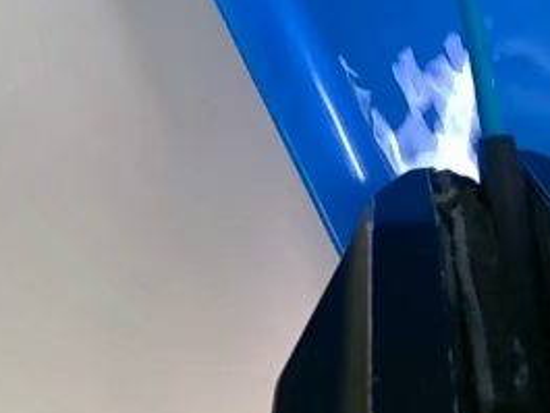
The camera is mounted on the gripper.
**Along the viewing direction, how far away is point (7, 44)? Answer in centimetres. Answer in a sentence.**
From the lens, point (7, 44) is about 16.1 centimetres away.

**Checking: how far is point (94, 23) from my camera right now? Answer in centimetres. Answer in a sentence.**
Point (94, 23) lies at roughly 15.8 centimetres from the camera.

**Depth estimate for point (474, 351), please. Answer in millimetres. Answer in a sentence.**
The distance between the lens and point (474, 351) is 65 millimetres.

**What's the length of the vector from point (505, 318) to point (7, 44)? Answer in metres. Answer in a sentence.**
The 3D distance between point (505, 318) and point (7, 44) comes to 0.123 metres.

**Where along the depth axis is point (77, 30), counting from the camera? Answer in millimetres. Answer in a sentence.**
In camera coordinates, point (77, 30) has a depth of 159 millimetres.

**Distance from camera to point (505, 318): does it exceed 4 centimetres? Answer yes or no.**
yes

